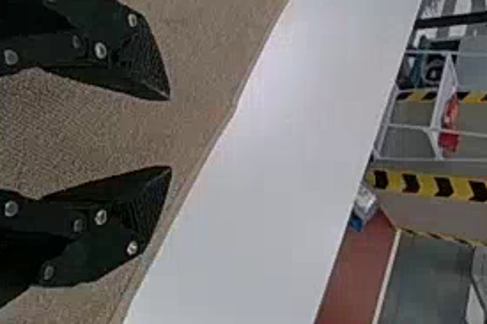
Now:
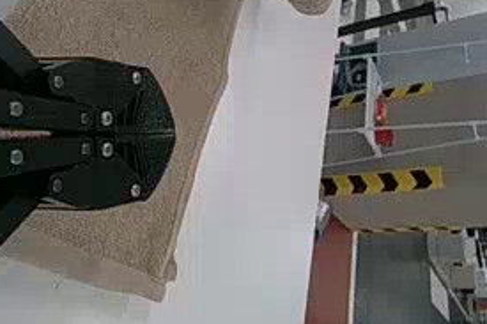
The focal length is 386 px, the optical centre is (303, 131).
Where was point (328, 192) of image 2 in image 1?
[378, 184]
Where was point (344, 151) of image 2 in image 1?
[403, 147]
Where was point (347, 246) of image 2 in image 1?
[388, 244]
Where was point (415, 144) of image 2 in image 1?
[481, 154]
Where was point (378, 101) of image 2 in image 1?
[449, 103]
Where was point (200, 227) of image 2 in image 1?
[234, 189]
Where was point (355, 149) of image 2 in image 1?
[415, 147]
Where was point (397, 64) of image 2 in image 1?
[478, 68]
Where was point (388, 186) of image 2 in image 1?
[442, 192]
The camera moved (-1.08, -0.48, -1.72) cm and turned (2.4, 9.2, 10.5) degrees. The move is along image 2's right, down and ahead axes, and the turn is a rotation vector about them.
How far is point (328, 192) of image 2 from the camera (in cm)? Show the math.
Same point in image 1: (378, 184)
Lens distortion: small
With the camera's turn undone = (378, 184) rotated by (-2.4, -9.2, -10.5) degrees = (325, 191)
Shift in x = 325 - 328 = -3 px, too small to triangulate
Estimated depth ≈ 243.7 cm
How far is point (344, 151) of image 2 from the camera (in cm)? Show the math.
Same point in image 1: (403, 147)
Lens distortion: small
With the camera's turn undone = (403, 147) rotated by (-2.4, -9.2, -10.5) degrees = (342, 150)
Shift in x = 342 - 344 = -2 px, too small to triangulate
Estimated depth ≈ 246.5 cm
